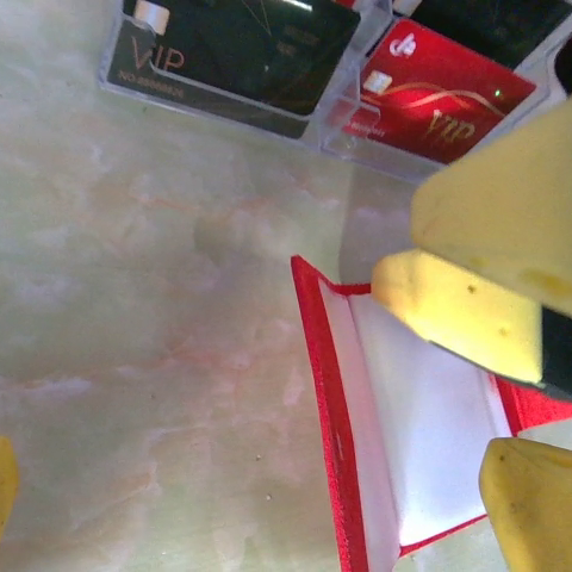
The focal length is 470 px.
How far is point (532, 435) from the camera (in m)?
0.23
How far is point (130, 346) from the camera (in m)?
0.15
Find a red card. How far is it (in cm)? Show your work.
Location: (439, 95)
Opposite edges: (412, 151), (464, 48)
Apparent span = √((464 − 412)² + (151 − 48)²) = 115 px
Actual span ≈ 5.5 cm
Distance = focal length × actual span / apparent span = 470 × 5.5 / 115 = 22.5 cm
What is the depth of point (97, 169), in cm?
16.7
